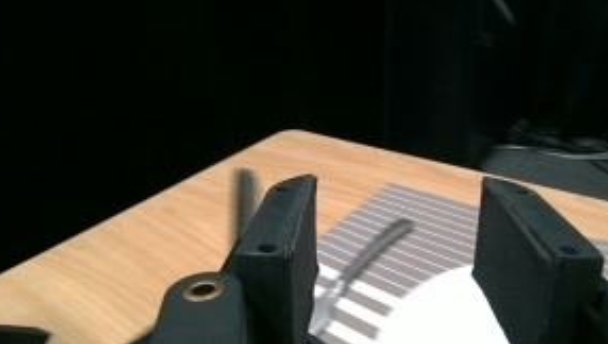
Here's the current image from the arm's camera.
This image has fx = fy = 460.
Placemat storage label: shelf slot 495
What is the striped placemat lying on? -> The striped placemat is lying on the wooden table.
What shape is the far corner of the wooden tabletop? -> The far corner of the tabletop is rounded.
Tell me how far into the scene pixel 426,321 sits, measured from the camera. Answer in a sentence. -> The camera is separated from pixel 426,321 by 31.1 centimetres.
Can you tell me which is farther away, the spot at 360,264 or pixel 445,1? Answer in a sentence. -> Seen from the camera, of the spot at 360,264 and pixel 445,1 the further one is pixel 445,1.
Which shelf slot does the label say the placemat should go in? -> The label says the placemat should go in shelf slot 495.
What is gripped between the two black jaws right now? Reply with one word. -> Nothing
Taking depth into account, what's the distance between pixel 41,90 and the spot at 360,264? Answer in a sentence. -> The distance separating pixel 41,90 and the spot at 360,264 is roughly 102.0 centimetres.
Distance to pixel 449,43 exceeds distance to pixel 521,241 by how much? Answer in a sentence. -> The extra depth of pixel 449,43 over pixel 521,241 is 137.7 centimetres.
